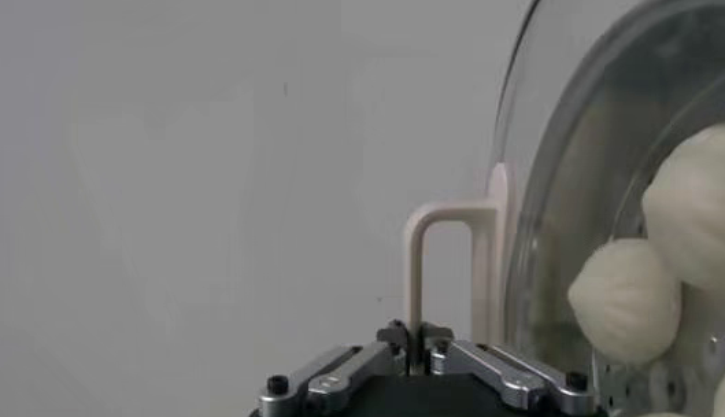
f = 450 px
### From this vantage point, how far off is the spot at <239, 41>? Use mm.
532 millimetres.

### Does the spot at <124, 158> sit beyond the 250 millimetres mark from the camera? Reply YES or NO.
YES.

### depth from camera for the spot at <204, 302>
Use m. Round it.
0.54 metres.

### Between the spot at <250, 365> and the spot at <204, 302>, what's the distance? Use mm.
93 millimetres.

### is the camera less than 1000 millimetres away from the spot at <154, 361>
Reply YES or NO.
YES.

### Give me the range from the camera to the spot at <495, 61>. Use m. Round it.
0.51 metres.

